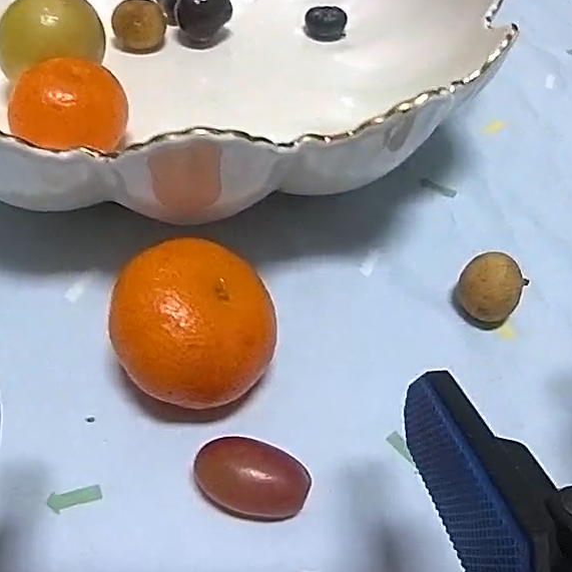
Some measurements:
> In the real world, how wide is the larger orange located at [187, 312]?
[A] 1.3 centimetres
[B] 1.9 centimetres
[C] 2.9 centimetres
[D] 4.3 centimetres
D
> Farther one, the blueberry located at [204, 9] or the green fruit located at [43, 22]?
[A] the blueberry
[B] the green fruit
A
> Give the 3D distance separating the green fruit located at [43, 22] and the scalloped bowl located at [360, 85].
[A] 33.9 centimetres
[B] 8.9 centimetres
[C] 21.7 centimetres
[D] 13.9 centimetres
D
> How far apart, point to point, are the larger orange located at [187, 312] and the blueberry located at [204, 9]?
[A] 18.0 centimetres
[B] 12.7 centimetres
A
